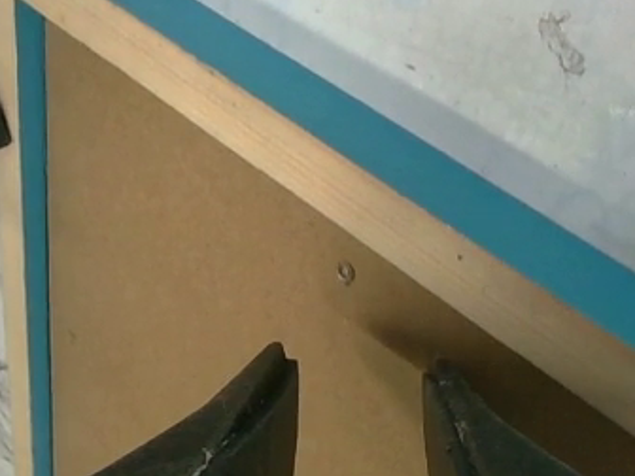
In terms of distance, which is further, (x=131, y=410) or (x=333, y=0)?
(x=131, y=410)

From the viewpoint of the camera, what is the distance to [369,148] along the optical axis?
144 mm

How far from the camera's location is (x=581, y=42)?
12.2 cm

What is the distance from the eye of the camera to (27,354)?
0.28 m

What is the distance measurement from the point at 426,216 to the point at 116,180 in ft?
0.35

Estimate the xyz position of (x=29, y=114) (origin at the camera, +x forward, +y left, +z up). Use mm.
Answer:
(219, 81, 35)

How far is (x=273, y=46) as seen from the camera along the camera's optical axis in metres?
0.17

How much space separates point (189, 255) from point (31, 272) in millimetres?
83

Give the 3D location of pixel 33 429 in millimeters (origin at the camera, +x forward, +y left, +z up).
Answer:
(299, 112, -76)

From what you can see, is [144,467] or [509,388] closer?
[144,467]

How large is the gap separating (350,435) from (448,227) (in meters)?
0.07

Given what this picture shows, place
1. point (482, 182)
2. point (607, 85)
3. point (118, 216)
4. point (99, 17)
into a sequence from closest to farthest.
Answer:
point (607, 85)
point (482, 182)
point (99, 17)
point (118, 216)

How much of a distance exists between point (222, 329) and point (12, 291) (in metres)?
0.10

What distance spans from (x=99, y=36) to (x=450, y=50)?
0.09 meters

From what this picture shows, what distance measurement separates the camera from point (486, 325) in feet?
0.42

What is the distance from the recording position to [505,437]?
94 mm

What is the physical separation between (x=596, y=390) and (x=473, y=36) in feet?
0.22

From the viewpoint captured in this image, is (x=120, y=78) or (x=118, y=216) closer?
(x=120, y=78)

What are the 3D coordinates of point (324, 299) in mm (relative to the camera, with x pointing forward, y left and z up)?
(167, -2, -14)

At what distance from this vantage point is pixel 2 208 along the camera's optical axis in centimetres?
24.6

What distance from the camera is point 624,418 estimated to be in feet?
0.38

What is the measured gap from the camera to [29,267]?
25.2cm

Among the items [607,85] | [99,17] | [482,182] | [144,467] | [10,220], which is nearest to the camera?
[144,467]
